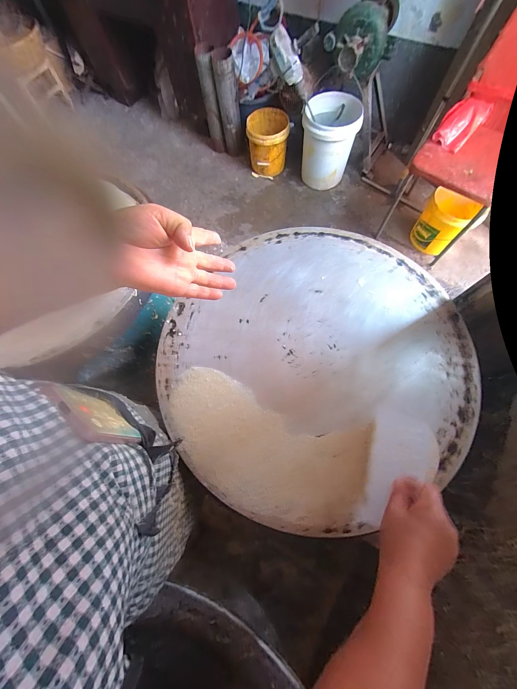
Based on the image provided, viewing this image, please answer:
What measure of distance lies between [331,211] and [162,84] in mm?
1545

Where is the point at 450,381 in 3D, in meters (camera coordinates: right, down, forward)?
(0.365, 0.071, 0.477)

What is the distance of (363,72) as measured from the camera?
120.4cm

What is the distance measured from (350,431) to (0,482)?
0.44m

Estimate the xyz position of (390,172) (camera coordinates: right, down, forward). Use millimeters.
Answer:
(835, -1089, 1588)

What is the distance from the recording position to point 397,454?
0.44 m

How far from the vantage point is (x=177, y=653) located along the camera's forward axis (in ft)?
1.21

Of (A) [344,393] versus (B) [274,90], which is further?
(B) [274,90]

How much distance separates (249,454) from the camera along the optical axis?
44.8 centimetres

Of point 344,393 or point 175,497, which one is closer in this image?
point 175,497

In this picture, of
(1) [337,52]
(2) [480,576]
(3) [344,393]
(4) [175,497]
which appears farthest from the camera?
(1) [337,52]

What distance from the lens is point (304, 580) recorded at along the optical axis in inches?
36.22

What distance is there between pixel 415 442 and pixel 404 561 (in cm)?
22.8

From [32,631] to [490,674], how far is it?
72.3cm

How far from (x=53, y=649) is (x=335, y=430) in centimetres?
40.5

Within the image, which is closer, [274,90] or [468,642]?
[468,642]

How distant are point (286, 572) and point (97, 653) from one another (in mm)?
1089

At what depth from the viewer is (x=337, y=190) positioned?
162.6cm

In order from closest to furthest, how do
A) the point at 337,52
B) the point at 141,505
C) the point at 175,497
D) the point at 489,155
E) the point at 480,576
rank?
the point at 141,505 < the point at 175,497 < the point at 480,576 < the point at 489,155 < the point at 337,52

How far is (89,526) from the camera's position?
0.17 metres

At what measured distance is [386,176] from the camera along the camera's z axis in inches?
62.94

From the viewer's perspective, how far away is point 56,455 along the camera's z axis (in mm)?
190

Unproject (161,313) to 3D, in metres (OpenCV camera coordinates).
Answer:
(-0.307, -0.098, 0.792)
